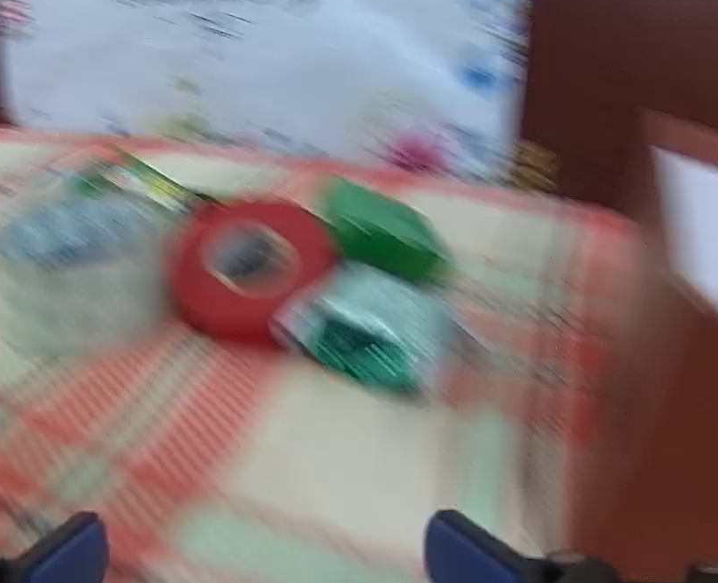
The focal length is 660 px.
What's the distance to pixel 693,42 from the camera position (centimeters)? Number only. 38.2
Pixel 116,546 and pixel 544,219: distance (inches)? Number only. 13.5
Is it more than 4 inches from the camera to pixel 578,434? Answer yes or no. yes
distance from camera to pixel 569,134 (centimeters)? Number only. 43.8
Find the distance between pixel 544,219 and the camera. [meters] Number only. 0.432
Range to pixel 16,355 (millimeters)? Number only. 270
